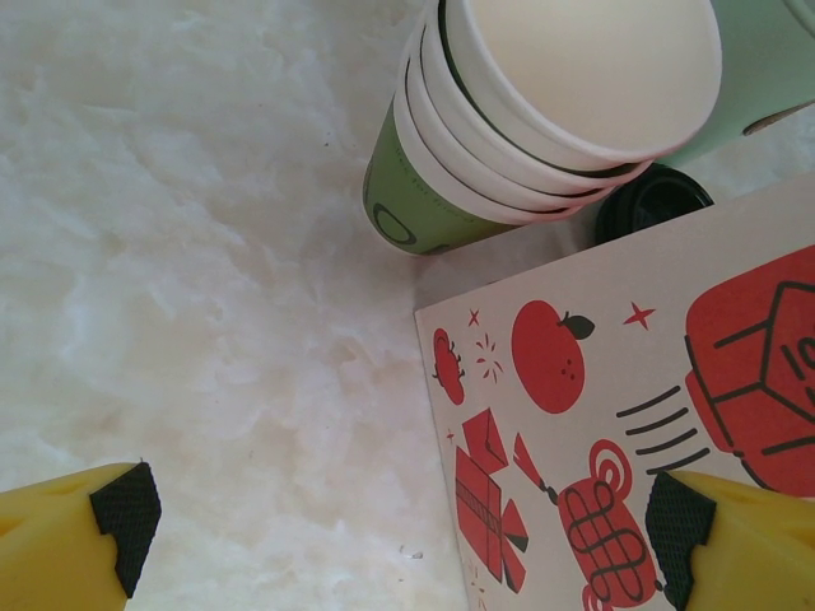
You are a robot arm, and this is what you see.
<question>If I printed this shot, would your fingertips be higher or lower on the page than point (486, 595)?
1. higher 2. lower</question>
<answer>1.</answer>
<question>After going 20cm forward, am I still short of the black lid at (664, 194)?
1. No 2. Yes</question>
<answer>2.</answer>
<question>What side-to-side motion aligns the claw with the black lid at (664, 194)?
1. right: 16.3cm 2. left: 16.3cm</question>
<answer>1.</answer>
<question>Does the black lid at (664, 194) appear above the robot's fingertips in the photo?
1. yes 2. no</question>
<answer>1.</answer>
